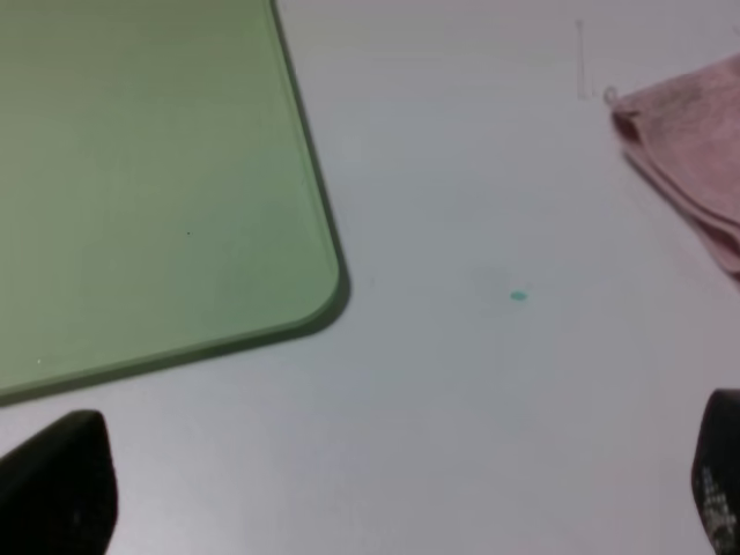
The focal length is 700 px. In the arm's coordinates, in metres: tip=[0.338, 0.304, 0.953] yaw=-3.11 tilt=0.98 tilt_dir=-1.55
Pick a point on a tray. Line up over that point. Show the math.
Tray: at (140, 174)
Going straight down, the gripper lands: below the picture
Gap right in the picture: about -0.156 m
Gap up in the picture: about 0.274 m
Picture right, in the arm's axes = (cos(yaw), sin(yaw)) = (cos(-3.11), sin(-3.11)) = (-1.000, -0.032)
Picture up, in the arm's axes = (-sin(yaw), cos(yaw)) = (0.032, -1.000)
Move = gap right * picture right + gap up * picture up = -0.156 * (-1.000, -0.032) + 0.274 * (0.032, -1.000) = (0.165, -0.269) m
New position = tip + move = (0.338, 0.304) + (0.165, -0.269) = (0.503, 0.035) m
Length of the move = sqrt(0.165^2 + (-0.269)^2) = 0.316 m
Lined up before moving (within 0.02 m)? 0.316 >= 0.02, so no
